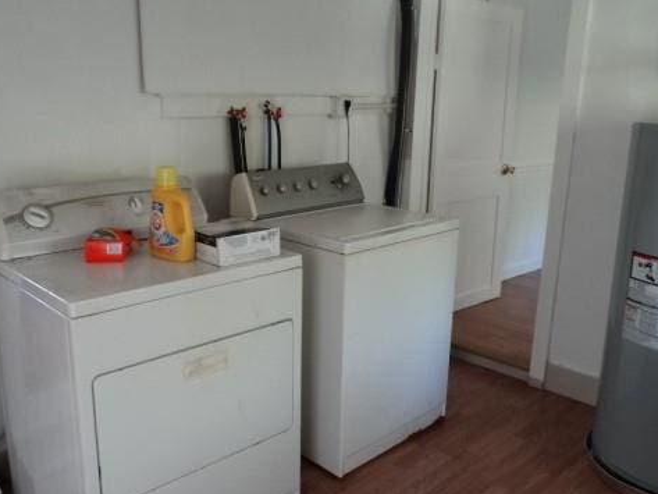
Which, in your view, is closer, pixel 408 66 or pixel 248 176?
pixel 248 176

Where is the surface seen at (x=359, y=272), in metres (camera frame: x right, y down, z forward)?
(0.10, 0.09, 2.10)

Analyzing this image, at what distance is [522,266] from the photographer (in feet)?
15.5

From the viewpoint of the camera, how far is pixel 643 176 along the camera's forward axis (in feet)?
6.87

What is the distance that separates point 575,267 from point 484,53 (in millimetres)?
1416

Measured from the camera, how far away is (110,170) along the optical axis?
2225 millimetres

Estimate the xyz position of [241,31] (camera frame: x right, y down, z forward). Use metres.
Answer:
(-0.36, -0.89, 2.54)

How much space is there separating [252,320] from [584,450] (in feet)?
5.11

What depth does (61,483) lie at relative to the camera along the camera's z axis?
5.33ft

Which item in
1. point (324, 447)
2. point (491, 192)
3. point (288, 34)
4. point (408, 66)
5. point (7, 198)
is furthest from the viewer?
point (491, 192)

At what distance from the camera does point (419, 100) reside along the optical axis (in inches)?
129

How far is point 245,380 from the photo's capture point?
5.92ft

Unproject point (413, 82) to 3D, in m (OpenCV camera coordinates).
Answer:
(0.44, -0.86, 3.27)

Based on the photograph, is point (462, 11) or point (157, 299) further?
point (462, 11)

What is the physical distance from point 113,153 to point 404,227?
3.61 ft

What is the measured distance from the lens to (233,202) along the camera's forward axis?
2450 millimetres

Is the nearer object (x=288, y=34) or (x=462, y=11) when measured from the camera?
(x=288, y=34)

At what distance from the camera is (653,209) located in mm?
2065

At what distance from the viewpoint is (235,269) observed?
172 cm

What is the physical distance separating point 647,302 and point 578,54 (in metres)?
1.15

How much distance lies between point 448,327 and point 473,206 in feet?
4.44

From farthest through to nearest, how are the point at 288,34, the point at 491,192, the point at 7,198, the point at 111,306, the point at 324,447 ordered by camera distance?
1. the point at 491,192
2. the point at 288,34
3. the point at 324,447
4. the point at 7,198
5. the point at 111,306

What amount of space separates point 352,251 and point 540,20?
288 cm
